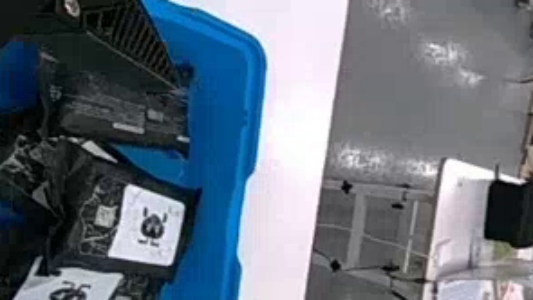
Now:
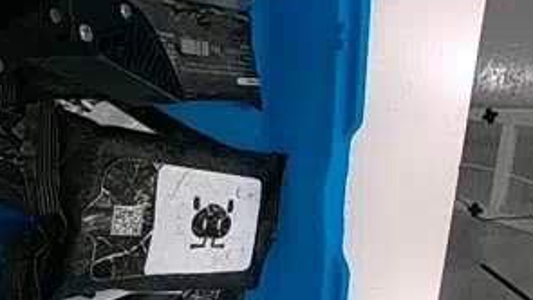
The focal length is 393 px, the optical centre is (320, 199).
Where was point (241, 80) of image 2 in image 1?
[179, 137]
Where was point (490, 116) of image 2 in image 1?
[347, 187]
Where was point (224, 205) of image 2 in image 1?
[161, 216]
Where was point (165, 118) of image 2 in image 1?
[123, 156]
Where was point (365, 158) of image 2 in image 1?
[252, 200]
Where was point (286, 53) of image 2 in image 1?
[206, 124]
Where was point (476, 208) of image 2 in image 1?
[336, 264]
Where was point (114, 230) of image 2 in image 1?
[97, 221]
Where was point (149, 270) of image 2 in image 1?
[112, 253]
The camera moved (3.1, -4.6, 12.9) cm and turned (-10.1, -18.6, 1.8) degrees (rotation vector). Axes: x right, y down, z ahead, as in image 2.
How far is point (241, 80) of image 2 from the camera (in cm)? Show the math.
Same point in image 1: (179, 137)
Lens distortion: small
Corrected for the turn = (179, 137) rotated by (10.1, 18.6, -1.8) degrees = (307, 71)
Parallax in x = 307 - 241 = 66 px
Pixels from centre = 307 - 320 = -13 px
Depth = (focal length * move right - pixels from centre * move ahead) / parallax = (393 * 3.1 - (-13) * 12.9) / 66 = (1218.3 - (-167.7)) / 66 = 1386 / 66 = 21.0 cm
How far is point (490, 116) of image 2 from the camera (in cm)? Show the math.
Same point in image 1: (347, 187)
Lens distortion: small
Corrected for the turn = (347, 187) rotated by (10.1, 18.6, -1.8) degrees = (484, 109)
Parallax in y = 109 - 116 = -7 px, too small to triangulate
Depth ≈ 106.1 cm
